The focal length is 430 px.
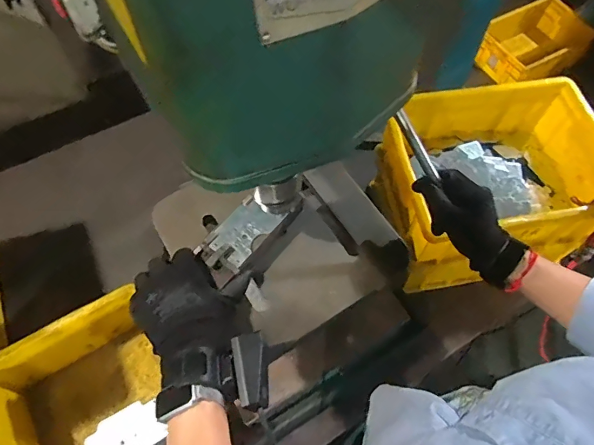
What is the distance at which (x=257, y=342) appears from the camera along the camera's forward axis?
429 mm

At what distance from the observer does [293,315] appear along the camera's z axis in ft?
1.621

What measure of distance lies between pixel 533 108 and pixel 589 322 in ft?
1.492

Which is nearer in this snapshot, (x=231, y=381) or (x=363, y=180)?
(x=231, y=381)

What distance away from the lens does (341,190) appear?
1.902 ft

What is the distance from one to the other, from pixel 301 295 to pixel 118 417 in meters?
0.252

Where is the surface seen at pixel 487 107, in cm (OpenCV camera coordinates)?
(32.6, -19.7, 72.3)

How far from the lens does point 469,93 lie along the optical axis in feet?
2.320

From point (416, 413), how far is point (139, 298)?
1.027ft

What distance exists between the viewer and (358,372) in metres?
0.718

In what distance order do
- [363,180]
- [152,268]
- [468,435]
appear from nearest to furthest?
[468,435] < [152,268] < [363,180]

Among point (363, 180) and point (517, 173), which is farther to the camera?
point (363, 180)

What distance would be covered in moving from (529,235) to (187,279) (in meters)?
0.549

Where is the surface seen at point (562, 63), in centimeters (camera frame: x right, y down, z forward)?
(140.9, -84.4, 221.4)

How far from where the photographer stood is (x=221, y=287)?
48.2cm

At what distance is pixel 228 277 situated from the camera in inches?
19.27

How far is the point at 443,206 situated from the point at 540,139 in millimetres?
461

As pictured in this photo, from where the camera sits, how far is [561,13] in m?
2.199

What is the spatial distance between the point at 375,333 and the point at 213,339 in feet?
1.154

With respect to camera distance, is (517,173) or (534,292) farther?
(517,173)

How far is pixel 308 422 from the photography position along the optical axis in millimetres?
704

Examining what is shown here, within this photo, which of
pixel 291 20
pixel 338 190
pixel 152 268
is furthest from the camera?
pixel 338 190

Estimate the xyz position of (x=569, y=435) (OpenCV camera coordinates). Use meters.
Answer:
(0.173, 0.135, 0.265)
